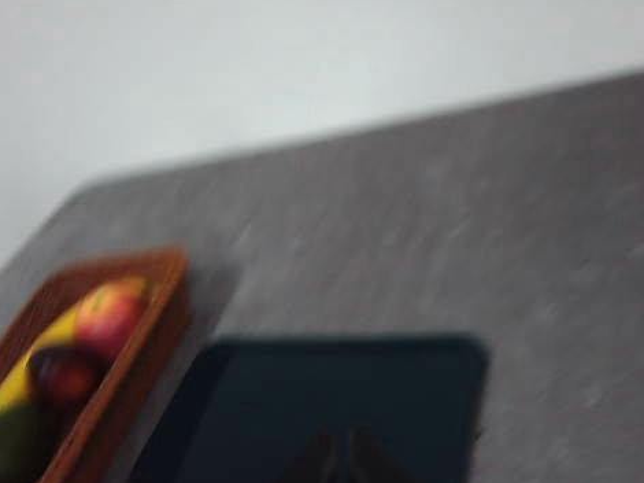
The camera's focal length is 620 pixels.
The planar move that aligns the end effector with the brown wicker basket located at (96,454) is 19.6 cm left and 22.5 cm down.
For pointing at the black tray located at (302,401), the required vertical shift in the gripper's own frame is down.
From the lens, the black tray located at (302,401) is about 49.2 cm away.
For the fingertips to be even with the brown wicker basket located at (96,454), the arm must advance 31.9 cm.
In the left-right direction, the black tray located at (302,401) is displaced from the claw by 2.9 cm left.
